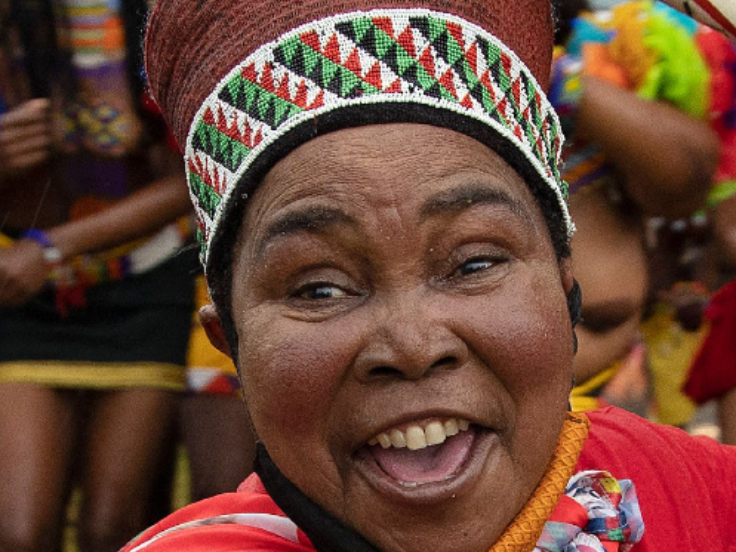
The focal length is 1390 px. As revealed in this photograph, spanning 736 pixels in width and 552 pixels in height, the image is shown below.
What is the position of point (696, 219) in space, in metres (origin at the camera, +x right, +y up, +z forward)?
(1.07, 0.18, 4.47)

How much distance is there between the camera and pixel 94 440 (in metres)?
3.84

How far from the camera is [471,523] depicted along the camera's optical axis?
1.47 meters

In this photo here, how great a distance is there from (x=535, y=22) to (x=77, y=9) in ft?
7.71

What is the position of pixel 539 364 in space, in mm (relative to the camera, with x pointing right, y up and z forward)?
(187, -97, 1512)

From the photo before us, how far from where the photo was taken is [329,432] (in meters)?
1.47

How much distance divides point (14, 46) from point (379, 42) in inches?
97.6

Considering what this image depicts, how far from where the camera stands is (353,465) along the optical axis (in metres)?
1.48

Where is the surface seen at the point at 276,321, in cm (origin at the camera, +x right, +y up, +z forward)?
(-10, -5, 149)

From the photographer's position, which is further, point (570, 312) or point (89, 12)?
point (89, 12)

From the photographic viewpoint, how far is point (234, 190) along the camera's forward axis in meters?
1.50

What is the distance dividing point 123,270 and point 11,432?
523 millimetres

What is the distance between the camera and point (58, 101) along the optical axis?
12.1ft

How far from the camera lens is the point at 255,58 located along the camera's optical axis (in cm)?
148

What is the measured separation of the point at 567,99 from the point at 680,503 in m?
1.53

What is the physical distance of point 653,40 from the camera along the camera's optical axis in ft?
11.3

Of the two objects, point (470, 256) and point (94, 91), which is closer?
point (470, 256)

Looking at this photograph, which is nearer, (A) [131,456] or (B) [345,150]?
(B) [345,150]

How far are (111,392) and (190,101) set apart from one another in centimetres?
236

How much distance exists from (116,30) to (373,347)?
2492mm

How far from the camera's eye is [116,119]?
371 cm
